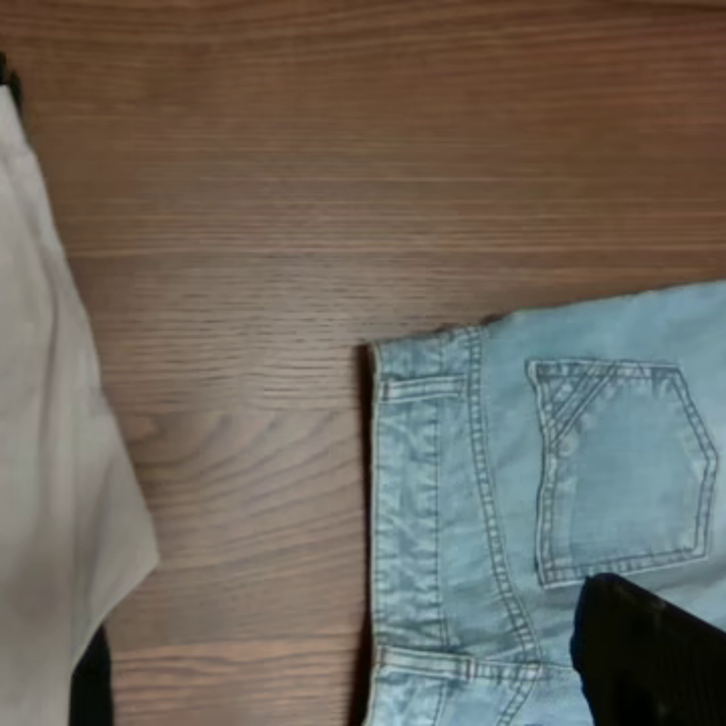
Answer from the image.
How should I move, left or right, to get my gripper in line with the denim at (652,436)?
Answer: Right.
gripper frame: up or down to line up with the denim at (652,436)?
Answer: Down.
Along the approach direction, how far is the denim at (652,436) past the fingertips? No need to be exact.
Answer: 27 centimetres.
